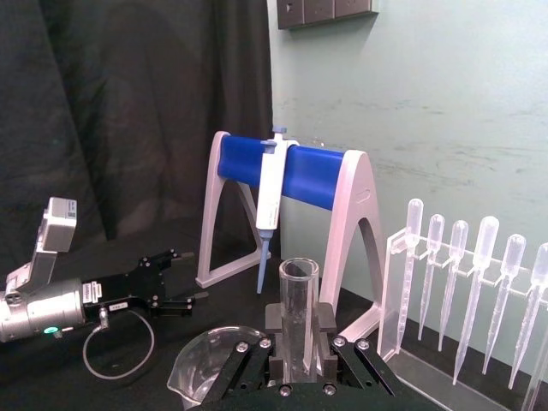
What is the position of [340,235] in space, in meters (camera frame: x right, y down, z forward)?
(0.076, 0.034, 0.385)

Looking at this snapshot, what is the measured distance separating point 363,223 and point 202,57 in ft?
2.09

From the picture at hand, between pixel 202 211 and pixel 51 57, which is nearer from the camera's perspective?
pixel 51 57

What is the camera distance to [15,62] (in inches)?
24.04

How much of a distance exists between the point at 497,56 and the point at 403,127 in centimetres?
20.6

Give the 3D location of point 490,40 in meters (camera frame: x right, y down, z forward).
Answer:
(0.376, -0.287, 0.578)

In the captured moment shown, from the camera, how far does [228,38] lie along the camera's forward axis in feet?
2.73

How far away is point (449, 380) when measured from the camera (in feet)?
1.32

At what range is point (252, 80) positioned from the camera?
88.3cm

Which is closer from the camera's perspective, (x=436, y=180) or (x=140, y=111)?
(x=436, y=180)

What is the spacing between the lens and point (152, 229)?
2.880 feet

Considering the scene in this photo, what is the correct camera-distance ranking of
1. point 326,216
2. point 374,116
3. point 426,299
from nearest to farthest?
point 426,299 < point 374,116 < point 326,216

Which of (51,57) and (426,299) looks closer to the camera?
(426,299)

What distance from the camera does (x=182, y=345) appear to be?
0.49 metres

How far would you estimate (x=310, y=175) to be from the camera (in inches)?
16.80

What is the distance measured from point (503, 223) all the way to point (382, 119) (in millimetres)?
325

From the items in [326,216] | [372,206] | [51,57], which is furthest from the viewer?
[326,216]

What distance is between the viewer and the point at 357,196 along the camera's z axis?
386 mm

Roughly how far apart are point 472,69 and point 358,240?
48.4cm

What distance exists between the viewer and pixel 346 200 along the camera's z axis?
1.243 ft

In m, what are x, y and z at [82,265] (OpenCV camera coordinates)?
(-0.410, 0.129, 0.720)

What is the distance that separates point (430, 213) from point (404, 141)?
171 millimetres

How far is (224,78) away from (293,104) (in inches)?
7.79
